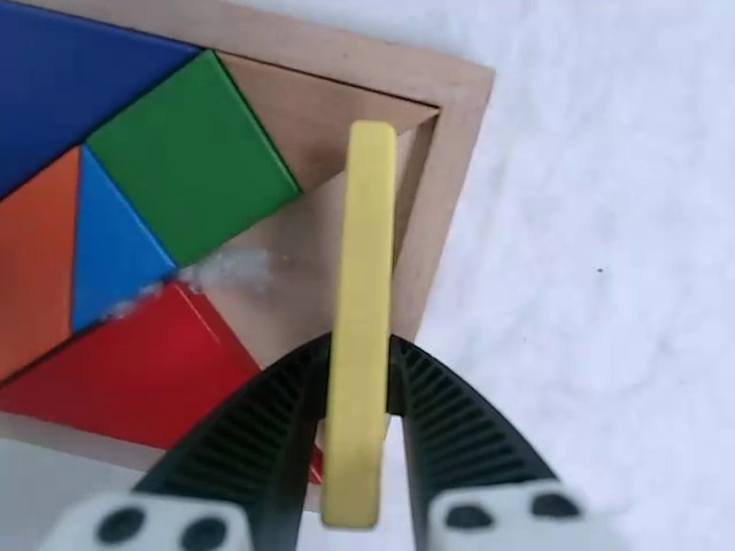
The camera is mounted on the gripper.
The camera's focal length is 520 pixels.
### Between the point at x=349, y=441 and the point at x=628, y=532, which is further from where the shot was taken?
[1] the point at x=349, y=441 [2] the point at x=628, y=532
[2] the point at x=628, y=532

